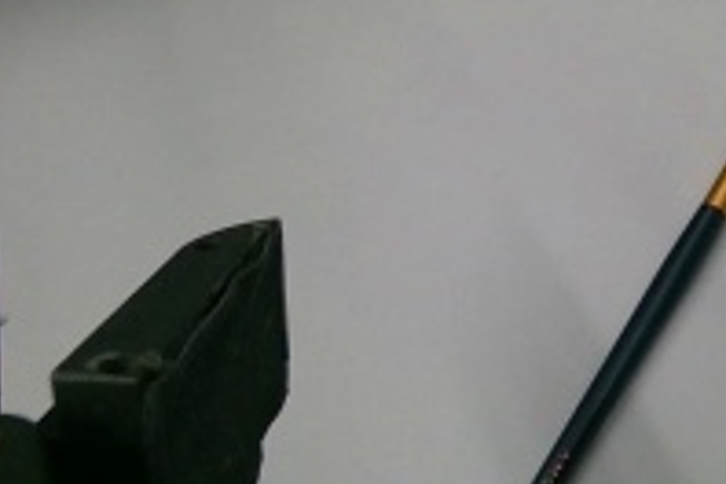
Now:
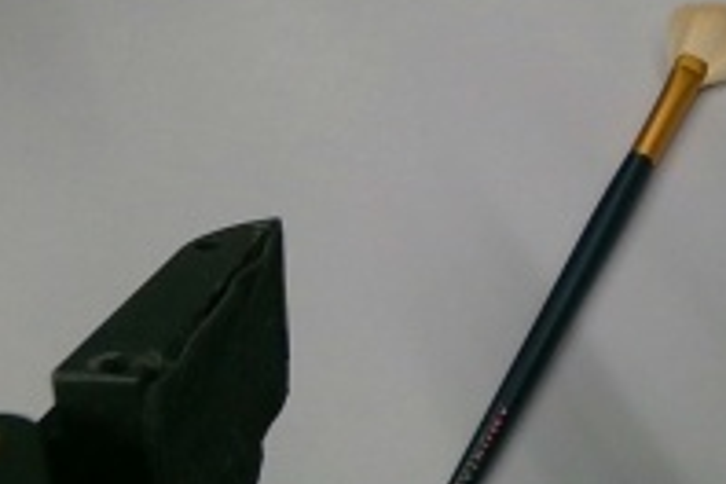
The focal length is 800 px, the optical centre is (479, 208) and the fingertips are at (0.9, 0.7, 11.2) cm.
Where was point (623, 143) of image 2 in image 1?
[698, 196]
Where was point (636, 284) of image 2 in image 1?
[703, 335]
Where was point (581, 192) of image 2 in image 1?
[650, 243]
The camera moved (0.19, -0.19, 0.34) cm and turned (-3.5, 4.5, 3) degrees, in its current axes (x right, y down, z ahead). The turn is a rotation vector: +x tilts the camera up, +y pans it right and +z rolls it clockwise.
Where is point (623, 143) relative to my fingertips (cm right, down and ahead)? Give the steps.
Same point in image 1: (698, 196)
Lens distortion: small
Corrected for the turn = (698, 196) rotated by (3.5, -4.5, -3) degrees = (630, 138)
Disparity in x = 630 - 623 = 7 px, too small to triangulate
Depth by eye ≈ 20.8 cm
Right of the camera = (x - centre x) * depth / focal length = (623 - 479) * 20.8 / 800 = 3.7 cm
Down from the camera = (y - centre y) * depth / focal length = (143 - 208) * 20.8 / 800 = -1.7 cm
Offset = (right, down, depth) - fingertips = (3.7, -1.7, 20.8) - (0.9, 0.7, 11.2) = (2.8, -2.4, 9.6) cm
If I closed now, would that point be between the fingertips? no
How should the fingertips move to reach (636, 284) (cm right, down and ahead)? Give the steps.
Same point in image 1: (703, 335)
Lens distortion: small, but the point shifts too little to triangulate reliably
Depth by eye ≈ 18.5 cm
Right of the camera = (x - centre x) * depth / focal length = (636 - 479) * 18.5 / 800 = 3.6 cm
Down from the camera = (y - centre y) * depth / focal length = (284 - 208) * 18.5 / 800 = 1.8 cm
Offset = (right, down, depth) - fingertips = (3.6, 1.8, 18.5) - (0.9, 0.7, 11.2) = (2.7, 1.1, 7.3) cm
If I closed now, would that point be between the fingertips? no
